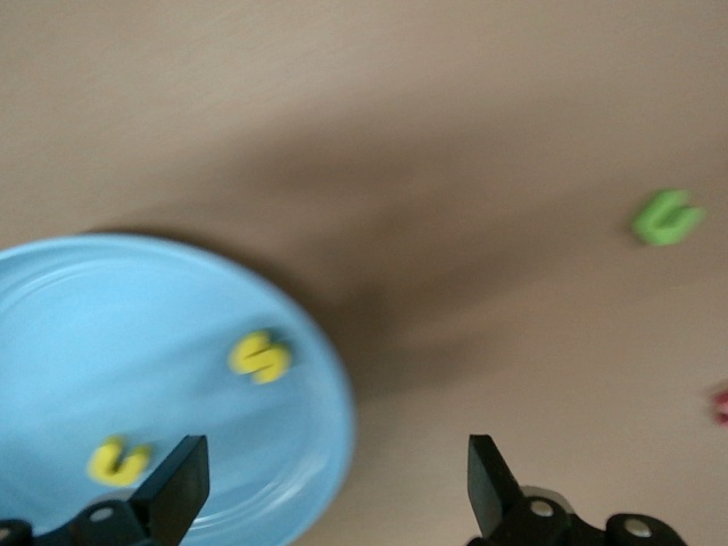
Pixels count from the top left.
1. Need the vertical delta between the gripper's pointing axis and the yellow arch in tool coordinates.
Down: 35 millimeters.
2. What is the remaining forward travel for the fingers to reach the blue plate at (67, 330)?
37 millimeters.
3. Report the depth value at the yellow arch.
223 millimeters.
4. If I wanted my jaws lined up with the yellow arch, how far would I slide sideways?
Left: 117 millimeters.
